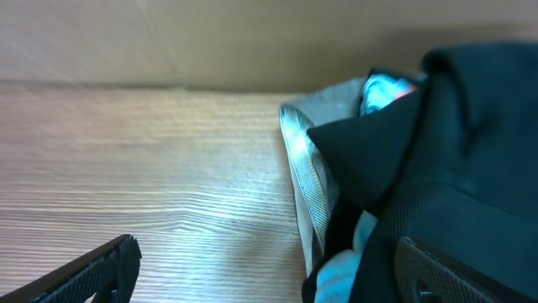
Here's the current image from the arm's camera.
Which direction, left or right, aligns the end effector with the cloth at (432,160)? right
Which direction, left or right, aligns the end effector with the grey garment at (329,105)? right
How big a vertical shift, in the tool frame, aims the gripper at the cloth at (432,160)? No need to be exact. up by 1 cm
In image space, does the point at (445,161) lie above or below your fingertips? above
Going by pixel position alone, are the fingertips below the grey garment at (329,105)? yes
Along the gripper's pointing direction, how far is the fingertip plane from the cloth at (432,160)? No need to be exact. 5 cm
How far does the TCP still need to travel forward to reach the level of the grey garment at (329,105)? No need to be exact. 17 cm
